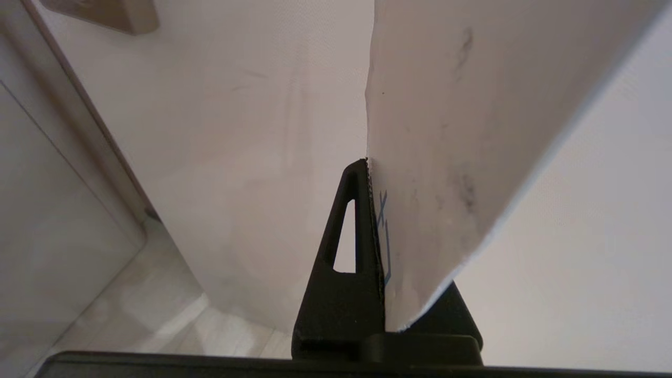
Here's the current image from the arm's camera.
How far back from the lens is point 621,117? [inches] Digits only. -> 6.8
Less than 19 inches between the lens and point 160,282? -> No.
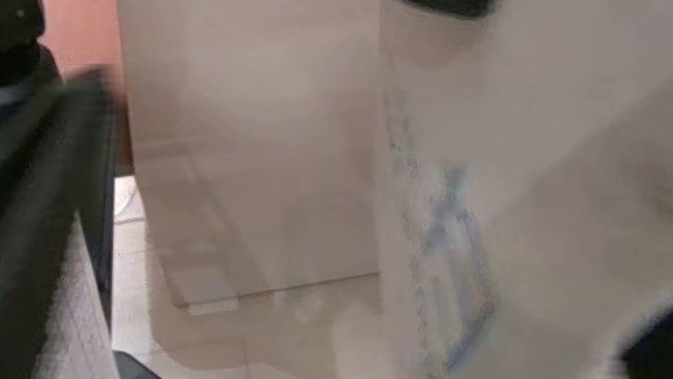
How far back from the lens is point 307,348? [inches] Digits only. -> 41.6
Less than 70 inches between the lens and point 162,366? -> Yes.
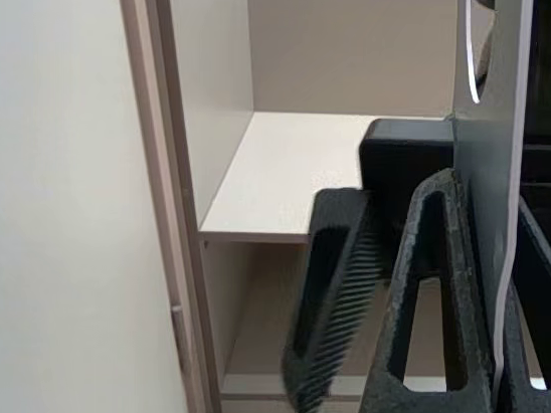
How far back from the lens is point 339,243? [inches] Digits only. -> 7.5
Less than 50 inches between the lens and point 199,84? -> Yes.
